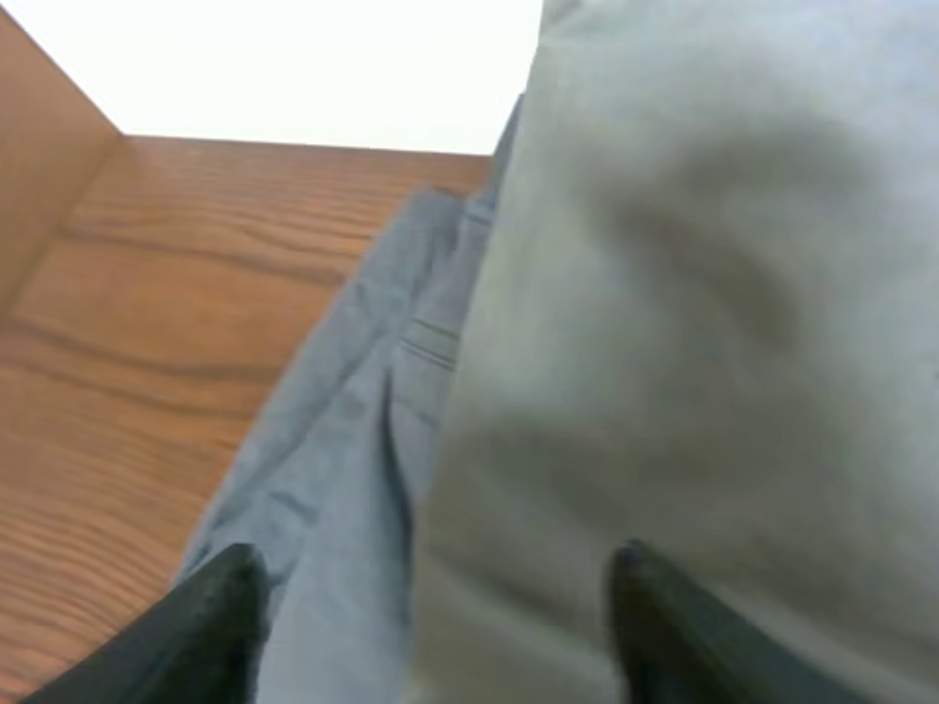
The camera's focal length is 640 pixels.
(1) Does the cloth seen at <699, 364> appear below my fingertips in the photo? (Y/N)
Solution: N.
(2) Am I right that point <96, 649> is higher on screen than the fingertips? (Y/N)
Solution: N.
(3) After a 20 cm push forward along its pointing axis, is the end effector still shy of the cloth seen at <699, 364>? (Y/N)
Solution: N
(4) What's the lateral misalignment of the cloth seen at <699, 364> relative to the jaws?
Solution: Probably 73 mm right.
